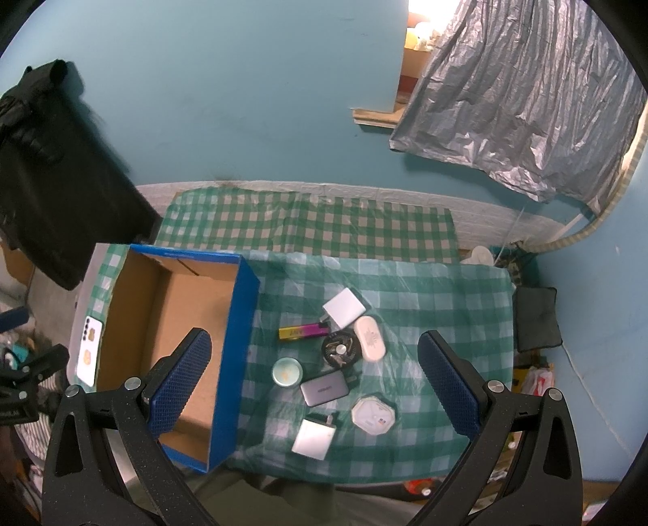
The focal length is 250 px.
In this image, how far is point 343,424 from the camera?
32.1cm

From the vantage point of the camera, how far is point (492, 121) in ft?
1.441

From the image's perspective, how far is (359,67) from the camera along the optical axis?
438mm

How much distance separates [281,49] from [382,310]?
1.942 feet

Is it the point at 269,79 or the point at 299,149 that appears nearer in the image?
the point at 269,79

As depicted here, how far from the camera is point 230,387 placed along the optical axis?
0.295 metres

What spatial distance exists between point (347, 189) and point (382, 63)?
0.478m

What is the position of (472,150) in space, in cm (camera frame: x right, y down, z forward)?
(42.9, -30.0, 52.7)

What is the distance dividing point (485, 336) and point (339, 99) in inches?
24.50

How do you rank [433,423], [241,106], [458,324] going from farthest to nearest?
1. [241,106]
2. [458,324]
3. [433,423]

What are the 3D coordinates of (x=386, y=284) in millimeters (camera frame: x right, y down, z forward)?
(123, 39, 410)

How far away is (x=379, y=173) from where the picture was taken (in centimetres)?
76.7

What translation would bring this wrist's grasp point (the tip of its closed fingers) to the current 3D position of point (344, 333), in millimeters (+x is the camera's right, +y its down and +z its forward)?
(44, 70, 229)

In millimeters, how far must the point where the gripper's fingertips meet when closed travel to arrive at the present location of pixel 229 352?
211

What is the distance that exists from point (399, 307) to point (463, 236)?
33.16 inches

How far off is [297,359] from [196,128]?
2.392 feet

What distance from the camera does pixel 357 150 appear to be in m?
0.694

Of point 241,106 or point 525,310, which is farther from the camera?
point 525,310

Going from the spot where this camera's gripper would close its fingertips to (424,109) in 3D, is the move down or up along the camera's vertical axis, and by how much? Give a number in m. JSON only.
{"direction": "up", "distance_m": 0.390}

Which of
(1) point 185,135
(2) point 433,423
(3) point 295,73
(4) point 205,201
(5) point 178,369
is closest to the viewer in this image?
(5) point 178,369

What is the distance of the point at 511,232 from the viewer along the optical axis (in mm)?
898

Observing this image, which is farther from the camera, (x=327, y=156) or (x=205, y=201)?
(x=205, y=201)

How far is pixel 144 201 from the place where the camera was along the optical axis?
3.378ft

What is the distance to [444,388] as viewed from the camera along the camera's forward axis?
0.080 m

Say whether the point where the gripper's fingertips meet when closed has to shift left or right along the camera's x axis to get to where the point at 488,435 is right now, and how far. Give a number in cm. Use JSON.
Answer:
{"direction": "right", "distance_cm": 4.8}

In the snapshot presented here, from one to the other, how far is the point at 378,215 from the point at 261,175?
1.451 feet

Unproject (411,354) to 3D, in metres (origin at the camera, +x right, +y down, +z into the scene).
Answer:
(0.156, 0.148, 0.359)
